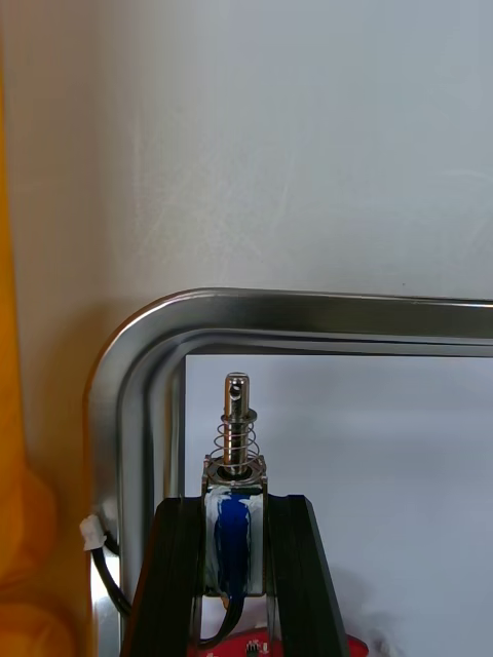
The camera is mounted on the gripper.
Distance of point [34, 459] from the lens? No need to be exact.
150 millimetres
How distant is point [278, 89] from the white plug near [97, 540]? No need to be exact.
165 millimetres
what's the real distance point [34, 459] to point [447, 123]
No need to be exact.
195 millimetres
